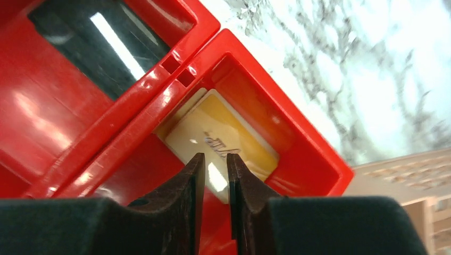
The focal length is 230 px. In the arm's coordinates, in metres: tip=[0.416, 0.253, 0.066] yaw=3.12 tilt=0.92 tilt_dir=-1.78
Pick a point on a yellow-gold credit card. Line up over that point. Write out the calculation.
Yellow-gold credit card: at (213, 132)
Where the gripper would land: (204, 151)
Error right in the picture ≈ 0.006 m
Error up in the picture ≈ 0.016 m
Picture right, in the arm's axes = (cos(yaw), sin(yaw)) = (cos(3.12), sin(3.12)) = (-1.000, 0.022)
Picture up, in the arm's axes = (-sin(yaw), cos(yaw)) = (-0.022, -1.000)
Move = error right × picture right + error up × picture up = 0.006 × (-1.000, 0.022) + 0.016 × (-0.022, -1.000) = (-0.006, -0.016) m
Goal = tip + move = (0.416, 0.253) + (-0.006, -0.016) = (0.410, 0.237) m
Length of the move = √((-0.006)² + (-0.016)²) = 0.017 m
Lined up already (within 0.02 m)? 0.017 < 0.02, so yes
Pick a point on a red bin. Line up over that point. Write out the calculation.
Red bin: at (63, 119)
Where the gripper would land: (204, 151)
Error right in the picture ≈ -0.106 m
Error up in the picture ≈ 0.027 m
Picture right, in the arm's axes = (cos(yaw), sin(yaw)) = (cos(3.12), sin(3.12)) = (-1.000, 0.022)
Picture up, in the arm's axes = (-sin(yaw), cos(yaw)) = (-0.022, -1.000)
Move = error right × picture right + error up × picture up = -0.106 × (-1.000, 0.022) + 0.027 × (-0.022, -1.000) = (0.105, -0.029) m
Goal = tip + move = (0.416, 0.253) + (0.105, -0.029) = (0.521, 0.224) m
Length of the move = √(0.105² + (-0.029)²) = 0.109 m
Lined up already (within 0.02 m)? 0.109 ≥ 0.02, so no
